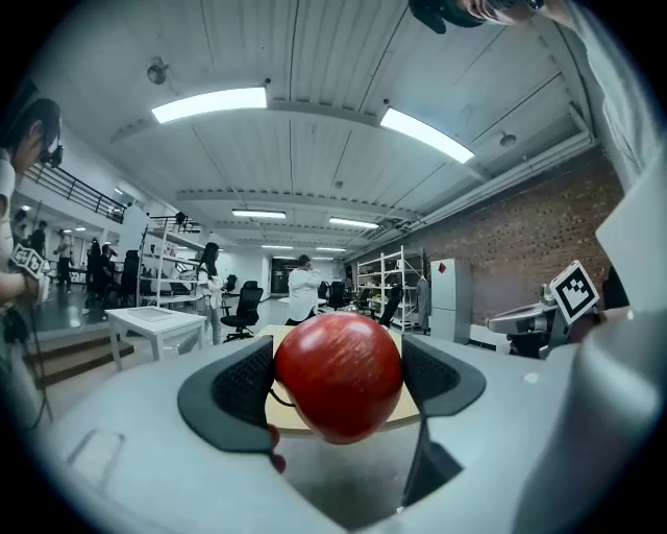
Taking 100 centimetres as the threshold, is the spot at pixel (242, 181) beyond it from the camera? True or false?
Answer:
true
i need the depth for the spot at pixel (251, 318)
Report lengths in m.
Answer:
2.392
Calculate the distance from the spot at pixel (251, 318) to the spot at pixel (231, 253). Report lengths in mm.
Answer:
3475
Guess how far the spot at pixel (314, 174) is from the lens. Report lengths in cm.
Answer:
236.9
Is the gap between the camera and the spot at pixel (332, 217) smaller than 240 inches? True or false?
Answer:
true
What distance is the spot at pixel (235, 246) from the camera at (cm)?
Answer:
487.8
